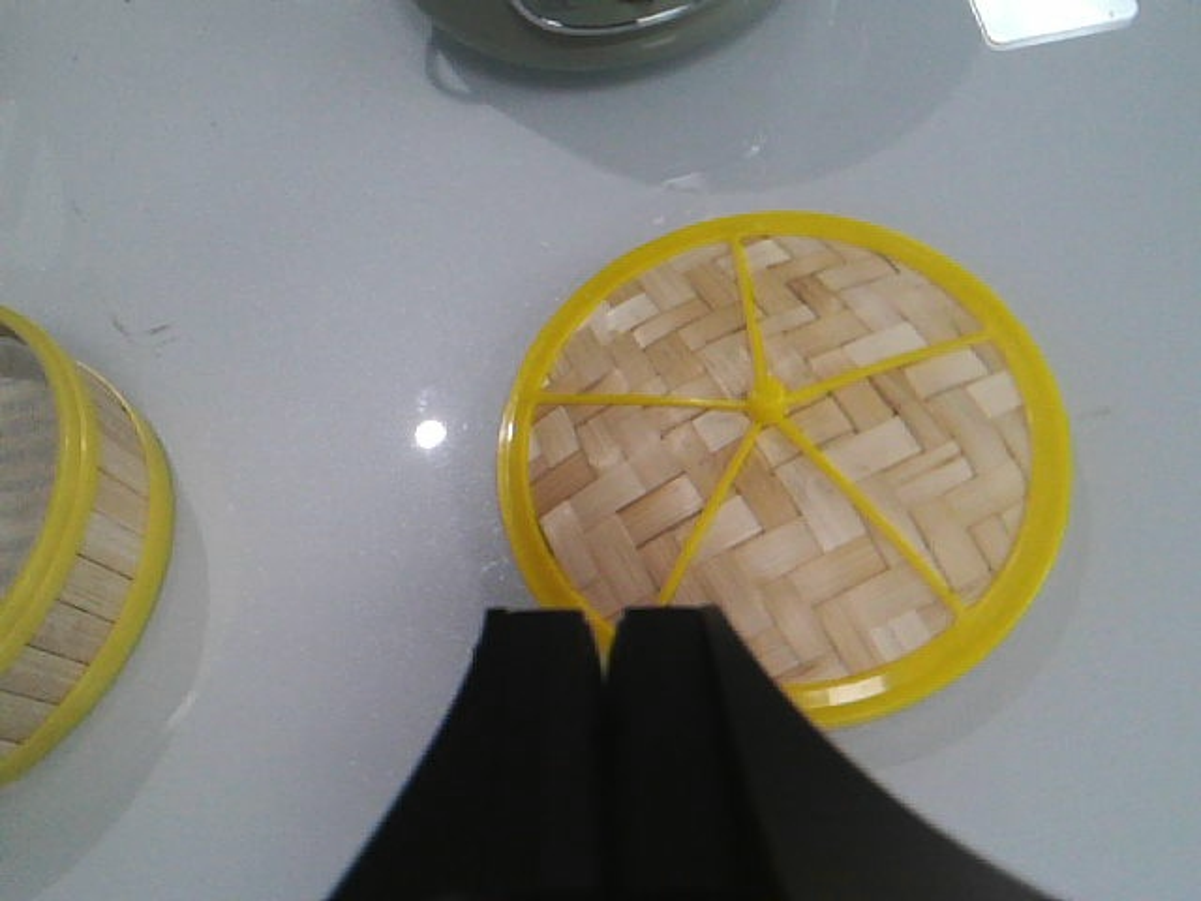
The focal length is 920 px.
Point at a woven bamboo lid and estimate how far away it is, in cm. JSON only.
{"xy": [781, 421], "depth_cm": 34.6}
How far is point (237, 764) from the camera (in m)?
0.36
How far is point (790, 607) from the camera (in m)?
0.33
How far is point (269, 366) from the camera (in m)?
0.44
